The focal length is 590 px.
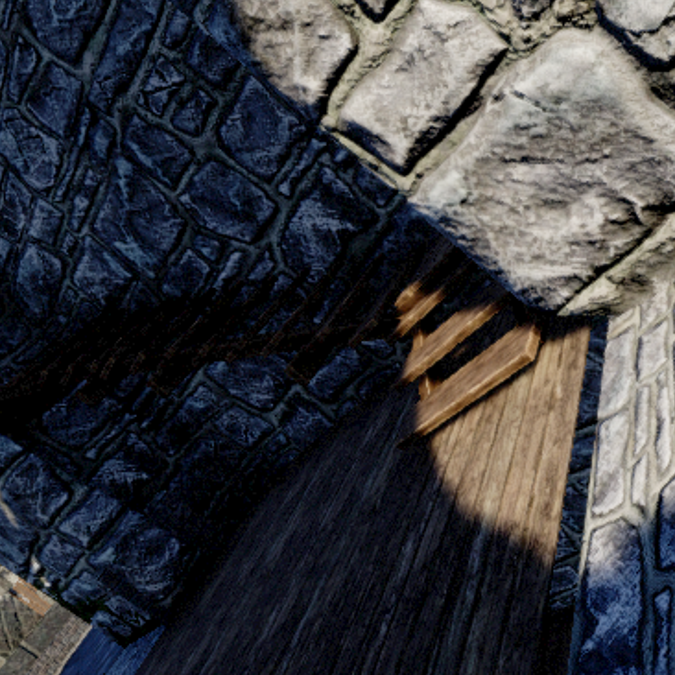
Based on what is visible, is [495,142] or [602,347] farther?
[602,347]

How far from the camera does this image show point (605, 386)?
7.19ft

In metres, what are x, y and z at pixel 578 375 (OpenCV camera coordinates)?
(1.03, 0.16, 2.41)

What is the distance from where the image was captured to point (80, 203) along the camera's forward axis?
238 inches

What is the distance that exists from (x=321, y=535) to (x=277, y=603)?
0.46 metres

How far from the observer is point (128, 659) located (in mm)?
7710

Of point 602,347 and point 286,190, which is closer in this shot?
point 602,347

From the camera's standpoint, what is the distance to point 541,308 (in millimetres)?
2580

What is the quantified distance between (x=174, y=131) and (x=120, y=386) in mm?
3690

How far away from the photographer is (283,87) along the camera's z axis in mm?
2458

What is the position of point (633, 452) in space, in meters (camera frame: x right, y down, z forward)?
(0.94, 0.36, 1.80)

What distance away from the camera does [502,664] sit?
1751 millimetres

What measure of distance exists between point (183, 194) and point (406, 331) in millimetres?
2638

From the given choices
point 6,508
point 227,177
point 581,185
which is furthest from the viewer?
point 6,508

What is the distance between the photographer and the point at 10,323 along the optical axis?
752 cm

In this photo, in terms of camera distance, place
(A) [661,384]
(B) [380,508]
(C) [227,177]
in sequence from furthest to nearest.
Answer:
(C) [227,177]
(B) [380,508]
(A) [661,384]

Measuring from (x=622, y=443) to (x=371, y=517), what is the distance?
1.92 metres

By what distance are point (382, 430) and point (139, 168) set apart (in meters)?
3.13

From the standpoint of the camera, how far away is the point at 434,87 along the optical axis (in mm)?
2135

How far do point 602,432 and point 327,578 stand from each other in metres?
2.05

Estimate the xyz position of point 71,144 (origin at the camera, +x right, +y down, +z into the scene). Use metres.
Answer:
(-2.35, -1.78, 5.59)

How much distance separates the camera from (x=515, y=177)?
7.27ft

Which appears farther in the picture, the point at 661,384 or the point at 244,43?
the point at 244,43
